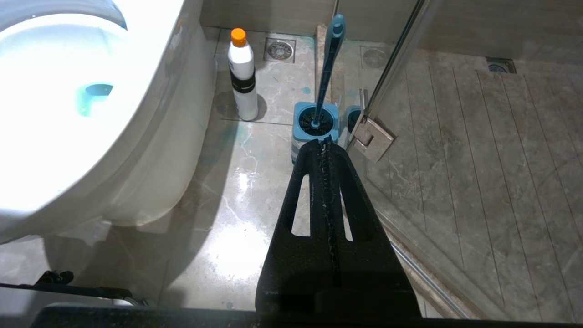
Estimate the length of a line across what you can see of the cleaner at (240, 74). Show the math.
Real span ≈ 5.8 cm
Edges: (230, 75), (255, 73)
Span in the image = sqrt((255 - 230)^2 + (75 - 73)^2) = 25 px
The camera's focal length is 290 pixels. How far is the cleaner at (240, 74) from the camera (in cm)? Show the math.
Depth = focal length * real span / span in the image = 290 * 5.8 / 25 = 67.3 cm
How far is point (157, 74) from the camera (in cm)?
40.6
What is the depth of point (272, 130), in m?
0.842
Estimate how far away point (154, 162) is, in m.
0.582
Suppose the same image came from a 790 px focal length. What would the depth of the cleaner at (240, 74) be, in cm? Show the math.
Depth = focal length * real span / span in the image = 790 * 5.8 / 25 = 183.3 cm
